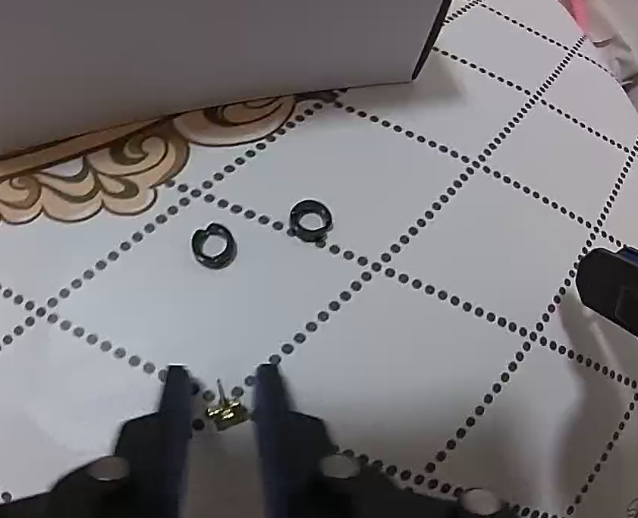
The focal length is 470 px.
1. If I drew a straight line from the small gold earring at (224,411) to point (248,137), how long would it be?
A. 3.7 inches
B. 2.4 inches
A.
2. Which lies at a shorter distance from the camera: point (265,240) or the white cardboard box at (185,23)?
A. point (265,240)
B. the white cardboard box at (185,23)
B.
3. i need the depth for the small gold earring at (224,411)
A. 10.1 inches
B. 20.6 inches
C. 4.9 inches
C.
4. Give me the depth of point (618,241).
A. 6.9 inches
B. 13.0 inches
A.
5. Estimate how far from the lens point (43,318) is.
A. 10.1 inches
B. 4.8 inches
B.
